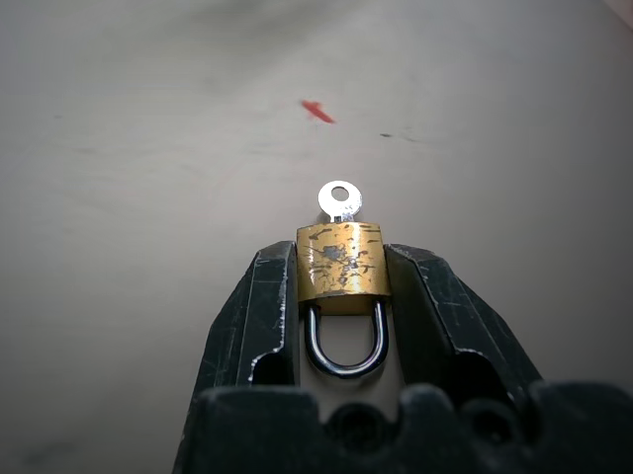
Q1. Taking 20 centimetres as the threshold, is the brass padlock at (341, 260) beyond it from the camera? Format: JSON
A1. {"answer": false}

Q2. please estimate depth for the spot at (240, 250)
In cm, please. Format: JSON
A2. {"answer_cm": 11.0}

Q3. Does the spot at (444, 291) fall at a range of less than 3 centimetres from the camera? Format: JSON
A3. {"answer": false}

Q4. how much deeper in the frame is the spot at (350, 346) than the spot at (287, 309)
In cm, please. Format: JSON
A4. {"answer_cm": 2.8}

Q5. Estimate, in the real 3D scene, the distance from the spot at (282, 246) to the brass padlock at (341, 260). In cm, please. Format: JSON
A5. {"answer_cm": 1.5}

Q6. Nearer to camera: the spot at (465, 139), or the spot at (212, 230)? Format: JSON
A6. {"answer": "spot at (212, 230)"}

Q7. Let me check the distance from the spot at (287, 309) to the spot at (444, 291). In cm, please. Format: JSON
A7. {"answer_cm": 2.9}

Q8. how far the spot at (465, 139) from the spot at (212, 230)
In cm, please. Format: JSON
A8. {"answer_cm": 10.2}

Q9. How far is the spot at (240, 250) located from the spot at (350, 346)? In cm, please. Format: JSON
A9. {"answer_cm": 3.9}

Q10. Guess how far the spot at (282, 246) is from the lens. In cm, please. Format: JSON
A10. {"answer_cm": 9.5}

